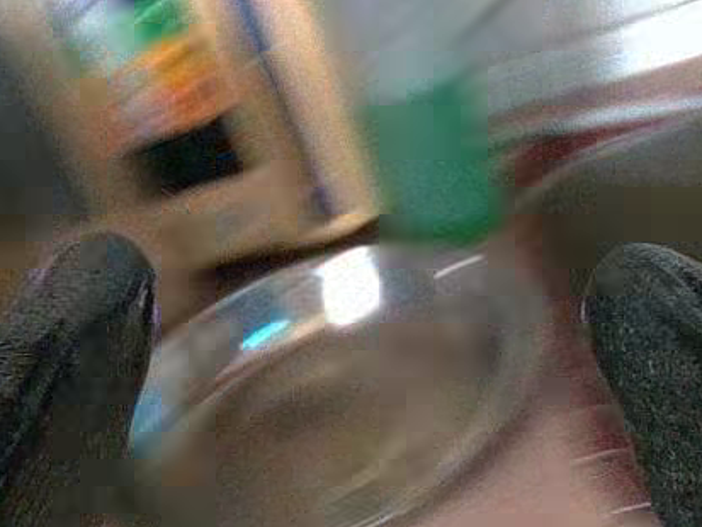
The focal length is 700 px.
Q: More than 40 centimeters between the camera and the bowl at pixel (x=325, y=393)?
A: No
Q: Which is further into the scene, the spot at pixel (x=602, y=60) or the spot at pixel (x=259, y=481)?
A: The spot at pixel (x=602, y=60)
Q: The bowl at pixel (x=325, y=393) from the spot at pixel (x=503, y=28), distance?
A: Approximately 31.4 centimeters
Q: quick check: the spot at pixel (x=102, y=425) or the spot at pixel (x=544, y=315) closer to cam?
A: The spot at pixel (x=102, y=425)
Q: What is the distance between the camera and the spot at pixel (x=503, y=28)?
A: Approximately 46.3 centimeters
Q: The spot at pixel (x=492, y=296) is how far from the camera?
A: Approximately 27.5 centimeters
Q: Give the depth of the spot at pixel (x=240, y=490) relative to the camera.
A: Approximately 23.4 centimeters
